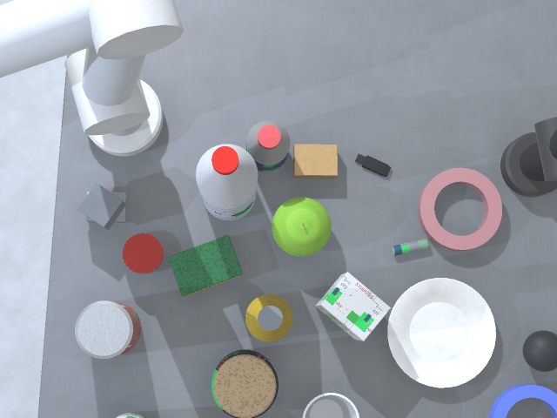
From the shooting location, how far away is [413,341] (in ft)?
4.51

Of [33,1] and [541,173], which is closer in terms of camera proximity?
[33,1]

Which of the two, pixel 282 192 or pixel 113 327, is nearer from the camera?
pixel 113 327

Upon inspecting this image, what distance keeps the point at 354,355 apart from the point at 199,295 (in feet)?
0.76

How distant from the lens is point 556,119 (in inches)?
48.32

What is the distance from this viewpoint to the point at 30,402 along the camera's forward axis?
2.17 meters

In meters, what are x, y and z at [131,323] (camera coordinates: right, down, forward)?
(-0.187, 0.146, 1.262)

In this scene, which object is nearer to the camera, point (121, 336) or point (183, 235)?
point (121, 336)

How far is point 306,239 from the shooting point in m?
1.32

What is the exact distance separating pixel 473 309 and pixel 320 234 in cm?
24.5

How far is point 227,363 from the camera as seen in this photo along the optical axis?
1258 millimetres

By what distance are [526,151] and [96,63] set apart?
618 millimetres

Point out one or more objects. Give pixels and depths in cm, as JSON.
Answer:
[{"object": "cube", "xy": [102, 206], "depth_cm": 131.5}, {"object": "plug", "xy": [373, 165], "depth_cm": 139.6}]

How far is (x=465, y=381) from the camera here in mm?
1355

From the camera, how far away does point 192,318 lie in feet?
4.50

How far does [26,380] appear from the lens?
2173 mm

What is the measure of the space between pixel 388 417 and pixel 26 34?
2.437ft

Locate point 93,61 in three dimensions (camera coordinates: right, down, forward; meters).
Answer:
(-0.196, -0.157, 1.049)
